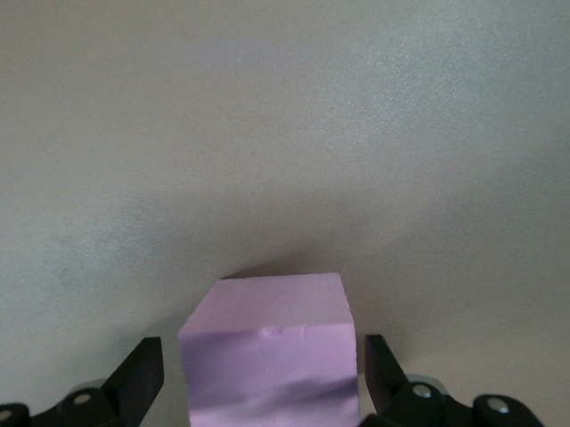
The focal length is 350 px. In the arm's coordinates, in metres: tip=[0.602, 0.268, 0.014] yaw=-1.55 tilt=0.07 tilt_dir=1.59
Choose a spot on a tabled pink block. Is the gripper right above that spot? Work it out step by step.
Tabled pink block: at (272, 356)
Going straight down, the gripper lands at: (264, 340)
Error right in the picture ≈ 0.008 m
Error up in the picture ≈ 0.018 m (measured parallel to the ground, though from here the point appears below the landing spot)
Picture right, in the arm's axes = (cos(yaw), sin(yaw)) = (cos(-1.55), sin(-1.55)) = (0.021, -1.000)
Picture up, in the arm's axes = (-sin(yaw), cos(yaw)) = (1.000, 0.021)
Move = error right × picture right + error up × picture up = 0.008 × (0.021, -1.000) + 0.018 × (1.000, 0.021) = (0.018, -0.008) m
New position = tip + move = (0.602, 0.268) + (0.018, -0.008) = (0.620, 0.260) m
Distance to move = √(0.018² + (-0.008)²) = 0.01970 m
Lined up (within 0.02 m)? 0.01970 < 0.02, so yes
